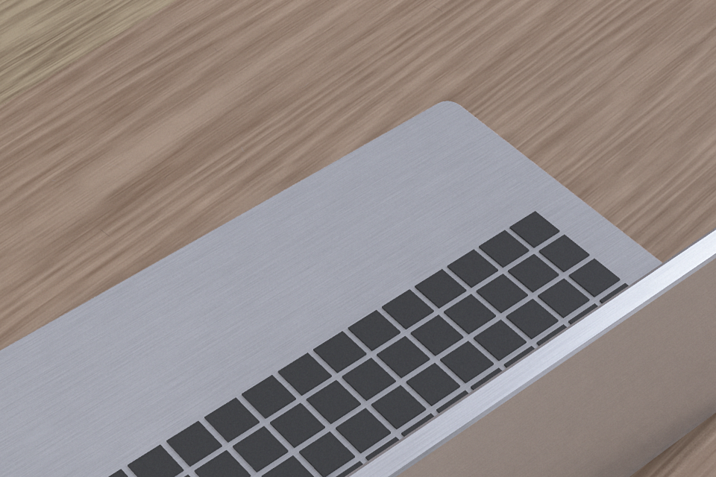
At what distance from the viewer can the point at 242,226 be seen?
0.782 m

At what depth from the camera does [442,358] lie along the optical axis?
729 millimetres

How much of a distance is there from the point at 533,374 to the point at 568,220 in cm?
30.6

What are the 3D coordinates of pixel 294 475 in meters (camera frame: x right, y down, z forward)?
(-0.025, 0.094, 0.686)

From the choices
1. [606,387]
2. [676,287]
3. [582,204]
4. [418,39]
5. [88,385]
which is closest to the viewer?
[676,287]

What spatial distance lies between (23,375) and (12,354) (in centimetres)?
1.3

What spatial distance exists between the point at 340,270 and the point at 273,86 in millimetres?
140

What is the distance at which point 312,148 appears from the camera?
2.740ft

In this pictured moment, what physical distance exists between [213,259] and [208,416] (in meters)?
0.088

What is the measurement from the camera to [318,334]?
739 millimetres

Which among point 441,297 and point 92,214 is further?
point 92,214

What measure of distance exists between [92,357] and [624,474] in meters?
0.226

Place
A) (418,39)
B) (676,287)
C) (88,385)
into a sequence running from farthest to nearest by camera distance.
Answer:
(418,39), (88,385), (676,287)

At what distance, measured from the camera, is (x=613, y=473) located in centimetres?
67.5

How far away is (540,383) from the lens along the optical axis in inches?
19.45

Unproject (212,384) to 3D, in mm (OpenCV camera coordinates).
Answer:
(-61, 61, 719)

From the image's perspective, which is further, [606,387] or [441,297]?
[441,297]

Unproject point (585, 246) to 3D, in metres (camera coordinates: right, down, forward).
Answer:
(0.102, 0.004, 0.777)

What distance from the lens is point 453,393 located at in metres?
0.718

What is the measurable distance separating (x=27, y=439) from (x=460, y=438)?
0.272m

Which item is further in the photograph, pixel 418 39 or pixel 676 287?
pixel 418 39

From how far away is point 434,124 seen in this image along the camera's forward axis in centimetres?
83.1

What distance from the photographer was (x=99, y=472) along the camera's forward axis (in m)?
0.687
